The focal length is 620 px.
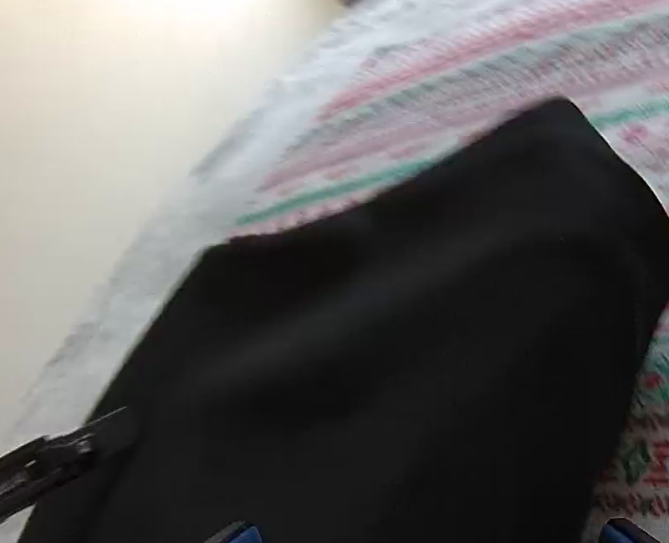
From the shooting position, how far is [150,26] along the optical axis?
1.635 m

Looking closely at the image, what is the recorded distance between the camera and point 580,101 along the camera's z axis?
1.182 feet

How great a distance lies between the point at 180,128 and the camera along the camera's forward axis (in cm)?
166.5

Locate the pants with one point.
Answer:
(396, 371)

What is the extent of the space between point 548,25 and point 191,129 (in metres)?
1.346

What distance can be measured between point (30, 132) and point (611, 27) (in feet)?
4.443

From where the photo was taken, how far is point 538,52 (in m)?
0.458

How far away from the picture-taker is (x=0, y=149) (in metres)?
1.319

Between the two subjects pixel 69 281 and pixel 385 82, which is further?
pixel 69 281

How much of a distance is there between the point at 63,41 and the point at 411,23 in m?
1.077

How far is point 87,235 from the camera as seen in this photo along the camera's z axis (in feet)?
4.730

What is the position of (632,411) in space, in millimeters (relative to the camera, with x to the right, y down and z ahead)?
(96, 44, 183)

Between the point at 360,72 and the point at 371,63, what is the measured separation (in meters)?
0.018

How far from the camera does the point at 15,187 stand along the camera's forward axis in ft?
4.373

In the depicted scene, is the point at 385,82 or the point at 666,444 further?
the point at 385,82

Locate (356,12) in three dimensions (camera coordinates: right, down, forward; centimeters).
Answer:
(2.6, -49.3, 111.4)

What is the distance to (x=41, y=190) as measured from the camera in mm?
1376

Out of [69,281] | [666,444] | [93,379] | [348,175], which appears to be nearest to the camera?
[666,444]
